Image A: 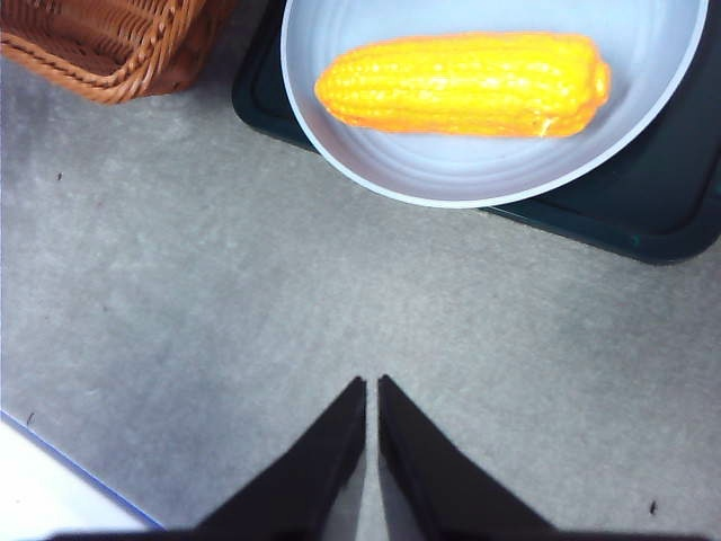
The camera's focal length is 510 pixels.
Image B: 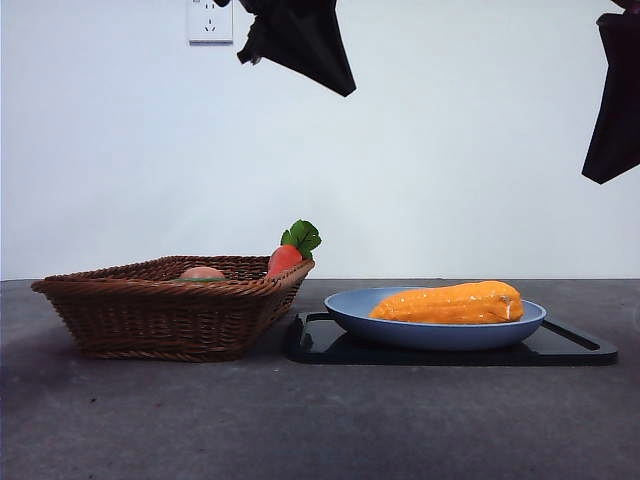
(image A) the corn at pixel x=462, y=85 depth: 21.9 centimetres
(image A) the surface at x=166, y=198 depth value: 31.6 centimetres
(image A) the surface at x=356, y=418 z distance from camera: 9.7 centimetres
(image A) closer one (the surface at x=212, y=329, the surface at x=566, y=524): the surface at x=566, y=524
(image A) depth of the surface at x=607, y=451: 22.2 centimetres
